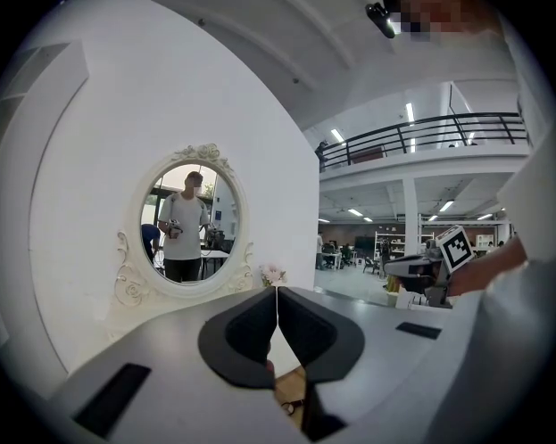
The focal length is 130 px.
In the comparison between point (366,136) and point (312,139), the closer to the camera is point (366,136).
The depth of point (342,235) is 552 cm.
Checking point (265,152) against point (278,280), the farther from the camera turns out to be point (265,152).
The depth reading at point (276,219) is 85 cm.
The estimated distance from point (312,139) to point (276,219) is 522 cm.
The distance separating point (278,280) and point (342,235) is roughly 559 cm.
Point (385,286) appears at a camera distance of 305 cm.
